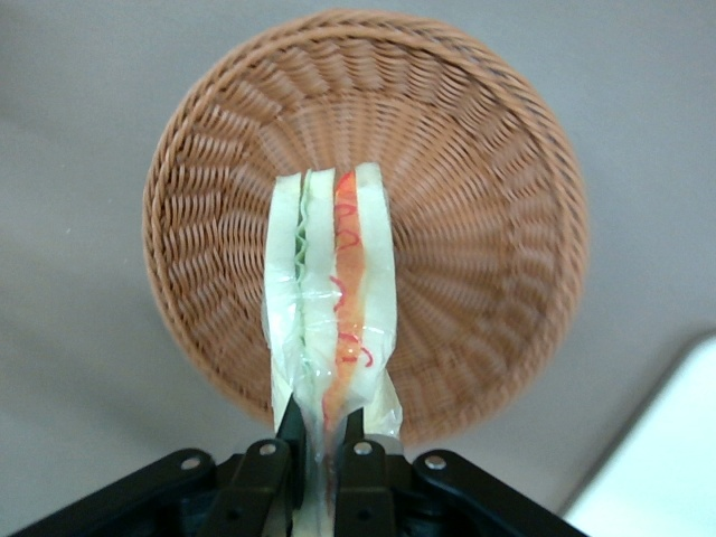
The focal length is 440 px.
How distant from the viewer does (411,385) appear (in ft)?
1.111

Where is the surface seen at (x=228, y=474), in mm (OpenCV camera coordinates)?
(-34, 52, 112)

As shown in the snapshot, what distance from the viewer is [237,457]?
121mm

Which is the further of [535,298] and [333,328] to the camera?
[535,298]

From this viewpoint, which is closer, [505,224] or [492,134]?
[492,134]

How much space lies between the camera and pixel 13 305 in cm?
38.2

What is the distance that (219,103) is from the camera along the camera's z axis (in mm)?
275

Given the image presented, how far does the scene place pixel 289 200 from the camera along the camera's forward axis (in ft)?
0.557

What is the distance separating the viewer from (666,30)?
280 mm

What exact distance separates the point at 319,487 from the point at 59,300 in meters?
0.355

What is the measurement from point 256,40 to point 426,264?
0.184 metres

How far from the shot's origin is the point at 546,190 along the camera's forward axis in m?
0.268

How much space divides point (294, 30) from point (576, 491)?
0.419 meters

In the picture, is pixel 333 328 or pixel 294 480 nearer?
pixel 294 480

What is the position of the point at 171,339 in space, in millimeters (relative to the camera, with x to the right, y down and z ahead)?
(-164, 57, 375)

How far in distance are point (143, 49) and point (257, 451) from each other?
1.044 feet

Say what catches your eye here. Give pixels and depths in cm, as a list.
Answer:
- sandwich [332,291]: 15.1 cm
- basket [471,224]: 31.0 cm

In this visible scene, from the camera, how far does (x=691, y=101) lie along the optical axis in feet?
0.947
